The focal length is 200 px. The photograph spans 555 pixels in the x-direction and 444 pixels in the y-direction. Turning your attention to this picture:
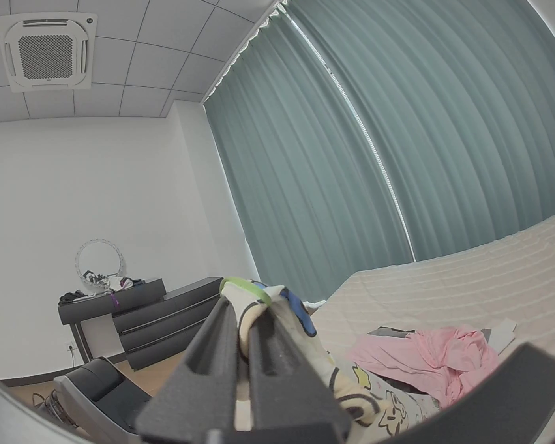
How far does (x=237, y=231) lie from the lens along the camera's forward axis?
2434mm

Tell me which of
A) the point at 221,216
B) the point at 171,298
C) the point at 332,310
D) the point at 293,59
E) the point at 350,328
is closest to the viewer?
the point at 350,328

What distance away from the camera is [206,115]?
2.527 m

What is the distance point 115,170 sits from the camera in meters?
1.869

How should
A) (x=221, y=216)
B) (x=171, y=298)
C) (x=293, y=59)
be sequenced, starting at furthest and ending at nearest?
(x=221, y=216) > (x=171, y=298) > (x=293, y=59)

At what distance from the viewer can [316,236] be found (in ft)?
6.096

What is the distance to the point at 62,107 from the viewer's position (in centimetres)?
129.3

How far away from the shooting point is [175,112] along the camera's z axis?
7.357 feet

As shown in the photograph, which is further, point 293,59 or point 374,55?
point 293,59

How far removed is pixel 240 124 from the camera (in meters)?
2.144

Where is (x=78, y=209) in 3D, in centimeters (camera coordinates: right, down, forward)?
(-205.1, -5.3, 150.8)

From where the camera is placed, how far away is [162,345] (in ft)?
5.136

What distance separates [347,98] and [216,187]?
5.617ft

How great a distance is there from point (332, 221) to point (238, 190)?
3.977 ft

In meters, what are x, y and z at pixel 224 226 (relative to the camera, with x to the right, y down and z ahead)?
(-0.612, 0.063, 2.321)

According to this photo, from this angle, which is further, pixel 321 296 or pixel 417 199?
pixel 321 296

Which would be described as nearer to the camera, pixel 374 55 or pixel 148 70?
pixel 374 55

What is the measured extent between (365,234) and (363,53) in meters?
1.336

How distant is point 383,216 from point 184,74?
8.403ft

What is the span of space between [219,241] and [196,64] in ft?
6.898

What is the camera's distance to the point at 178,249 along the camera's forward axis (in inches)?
89.19

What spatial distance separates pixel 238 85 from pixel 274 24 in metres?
0.798

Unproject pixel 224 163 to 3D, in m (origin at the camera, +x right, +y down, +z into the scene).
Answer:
(-0.662, -0.745, 2.473)
